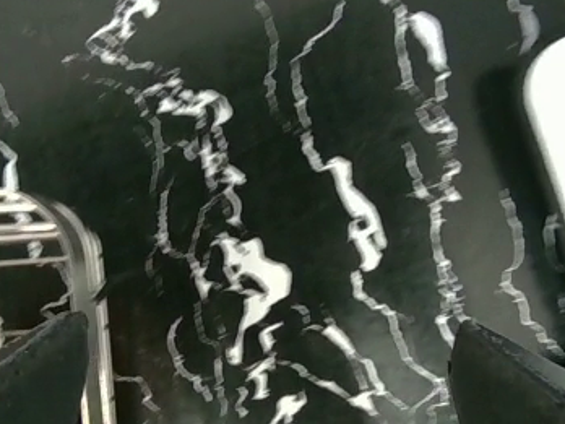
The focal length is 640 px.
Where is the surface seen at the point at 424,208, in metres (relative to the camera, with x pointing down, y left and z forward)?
(-0.001, -0.064, 0.288)

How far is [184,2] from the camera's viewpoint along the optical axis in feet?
0.939

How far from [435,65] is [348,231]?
83mm

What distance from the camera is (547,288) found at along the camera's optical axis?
0.946ft

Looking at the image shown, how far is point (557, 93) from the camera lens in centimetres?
25.3

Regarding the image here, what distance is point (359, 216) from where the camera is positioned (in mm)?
287

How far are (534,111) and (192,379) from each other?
186 millimetres

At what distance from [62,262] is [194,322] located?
0.066 meters

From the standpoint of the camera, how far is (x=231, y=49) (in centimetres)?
28.7

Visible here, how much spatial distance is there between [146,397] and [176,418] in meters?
0.017

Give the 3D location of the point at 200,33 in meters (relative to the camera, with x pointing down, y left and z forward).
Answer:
(-0.079, 0.036, 0.286)

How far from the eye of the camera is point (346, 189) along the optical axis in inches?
11.30

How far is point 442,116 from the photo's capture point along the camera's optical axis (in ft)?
0.945

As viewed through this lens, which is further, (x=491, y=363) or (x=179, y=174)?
(x=179, y=174)

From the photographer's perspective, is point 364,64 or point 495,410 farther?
point 364,64

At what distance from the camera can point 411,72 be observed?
28.8 cm

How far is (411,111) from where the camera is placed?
0.288 metres

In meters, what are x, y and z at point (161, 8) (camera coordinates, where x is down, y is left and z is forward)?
(-0.090, 0.054, 0.286)

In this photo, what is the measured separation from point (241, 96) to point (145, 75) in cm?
4.4

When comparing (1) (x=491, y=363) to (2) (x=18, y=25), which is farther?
(2) (x=18, y=25)

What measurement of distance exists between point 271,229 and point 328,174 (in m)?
0.035
